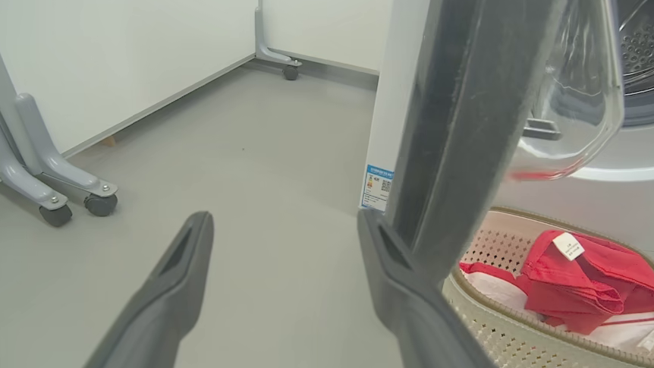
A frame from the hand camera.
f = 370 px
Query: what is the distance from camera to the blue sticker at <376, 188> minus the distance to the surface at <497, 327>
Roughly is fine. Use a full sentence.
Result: Relative to the surface at <497, 327>, the blue sticker at <376, 188> is further back by 225 mm.
